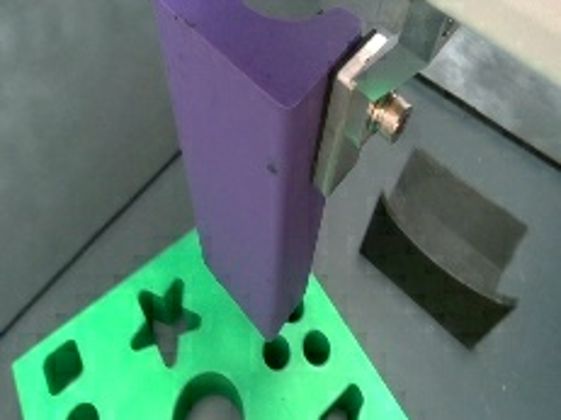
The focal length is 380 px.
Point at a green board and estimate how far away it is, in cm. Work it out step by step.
Position in the image: (103, 404)
Endpoints: (18, 360), (367, 360)
Span in pixels = 367 - 18 = 349 px
Actual span ~ 27.0 cm
Depth = focal length * actual span / span in pixels = 380 * 27.0 / 349 = 29.4 cm
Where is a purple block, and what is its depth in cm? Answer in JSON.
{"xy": [248, 88], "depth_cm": 11.1}
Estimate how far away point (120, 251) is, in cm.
39.1
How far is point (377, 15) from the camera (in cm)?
52.7
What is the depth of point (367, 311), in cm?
36.2
